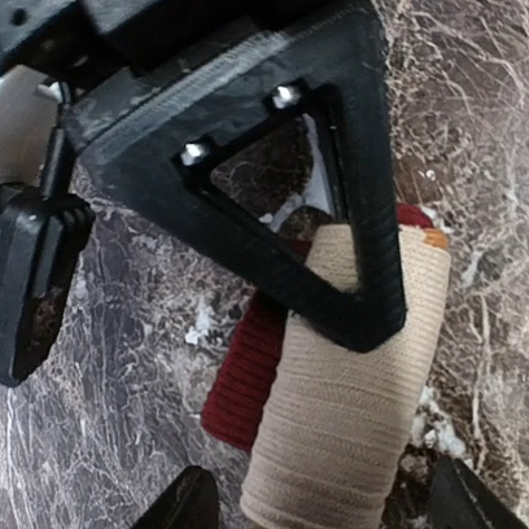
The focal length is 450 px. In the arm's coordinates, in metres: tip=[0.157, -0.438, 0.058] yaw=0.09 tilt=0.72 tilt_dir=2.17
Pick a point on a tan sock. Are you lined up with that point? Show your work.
Tan sock: pixel (332, 438)
Where the gripper would land if it went straight down: (340, 469)
Offset right in the image: about -0.001 m
Offset up in the image: about 0.007 m
Image right, in the arm's axes = (cos(yaw), sin(yaw)) = (cos(0.09), sin(0.09)) = (0.996, 0.090)
Image up, in the arm's axes = (-sin(yaw), cos(yaw)) = (-0.090, 0.996)
Move = offset right * image right + offset up * image up = -0.001 * (0.996, 0.090) + 0.007 * (-0.090, 0.996) = (-0.002, 0.007) m
New position = tip + move = (0.157, -0.438) + (-0.002, 0.007) = (0.155, -0.431) m
Distance to move = sqrt((-0.002)^2 + 0.007^2) = 0.007 m
Lined up (within 0.02 m)? 0.007 < 0.02, so yes
